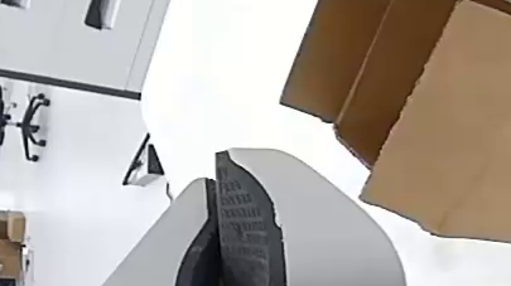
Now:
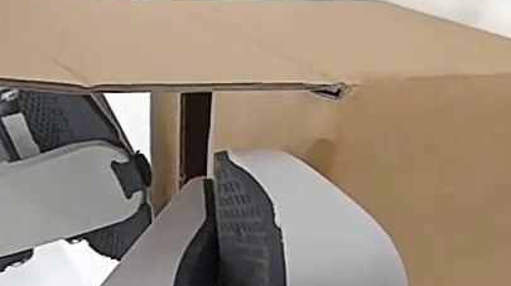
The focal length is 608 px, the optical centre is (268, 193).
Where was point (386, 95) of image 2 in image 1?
out of view
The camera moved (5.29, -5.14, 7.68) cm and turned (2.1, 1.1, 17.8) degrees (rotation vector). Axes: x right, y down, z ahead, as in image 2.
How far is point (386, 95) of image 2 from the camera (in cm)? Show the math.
Match in image 1: out of view, so can't triangulate
Depth ~ 11.3 cm
